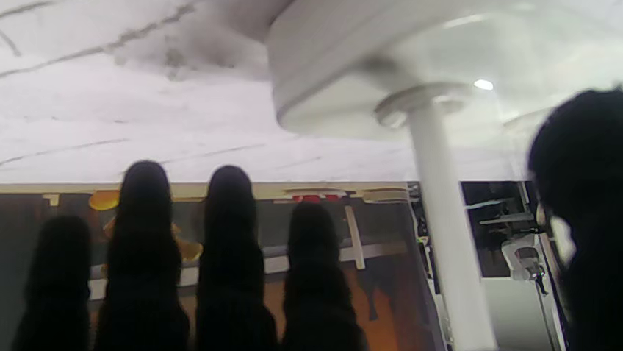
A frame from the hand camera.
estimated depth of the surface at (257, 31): 14 cm
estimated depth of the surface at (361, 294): 84 cm
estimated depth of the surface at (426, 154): 13 cm
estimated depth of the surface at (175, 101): 18 cm
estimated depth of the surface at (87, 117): 18 cm
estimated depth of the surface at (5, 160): 22 cm
